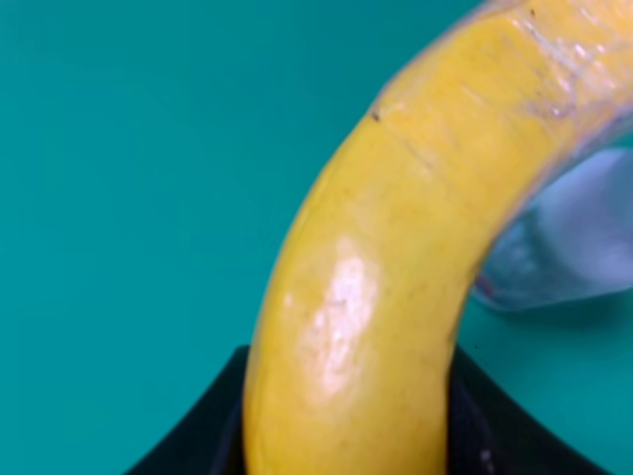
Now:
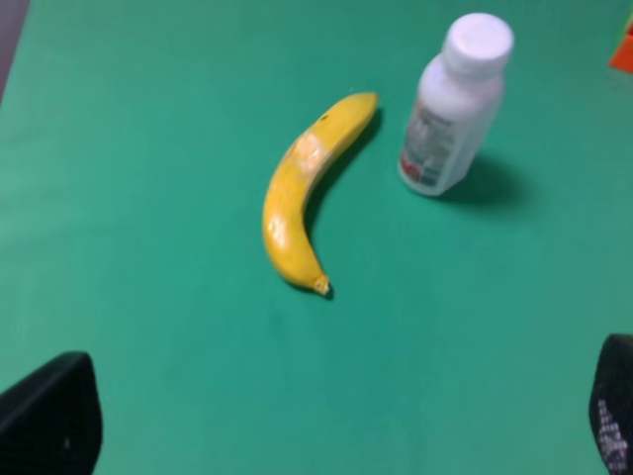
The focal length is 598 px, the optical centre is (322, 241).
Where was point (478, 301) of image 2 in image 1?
out of view
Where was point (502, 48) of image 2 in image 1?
out of view
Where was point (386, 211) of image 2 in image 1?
hidden
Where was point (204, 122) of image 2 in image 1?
[161, 135]
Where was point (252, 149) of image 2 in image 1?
[234, 196]
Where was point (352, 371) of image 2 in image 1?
out of view
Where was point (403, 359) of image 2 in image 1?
out of view
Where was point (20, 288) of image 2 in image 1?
out of view
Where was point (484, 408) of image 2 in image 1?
out of view
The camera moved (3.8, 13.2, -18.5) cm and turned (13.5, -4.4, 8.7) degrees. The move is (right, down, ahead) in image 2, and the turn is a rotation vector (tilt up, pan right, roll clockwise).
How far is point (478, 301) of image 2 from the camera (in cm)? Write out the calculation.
In image 1: out of view, so can't triangulate
Estimated depth ≈ 45.1 cm
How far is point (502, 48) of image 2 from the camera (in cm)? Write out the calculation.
In image 1: out of view, so can't triangulate
Estimated depth ≈ 36.4 cm
